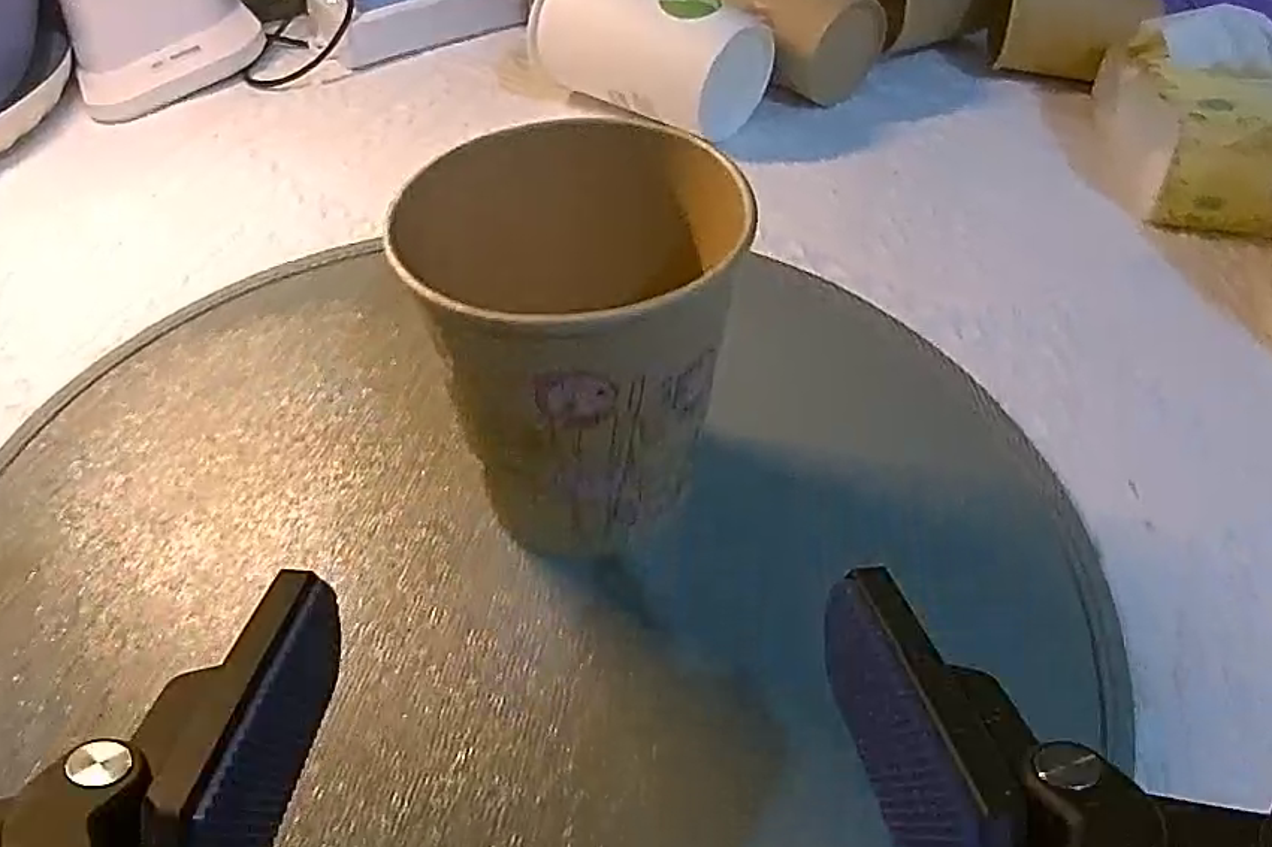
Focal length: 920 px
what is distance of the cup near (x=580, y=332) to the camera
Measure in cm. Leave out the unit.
15.7

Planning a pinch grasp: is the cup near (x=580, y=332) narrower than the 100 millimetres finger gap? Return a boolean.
true

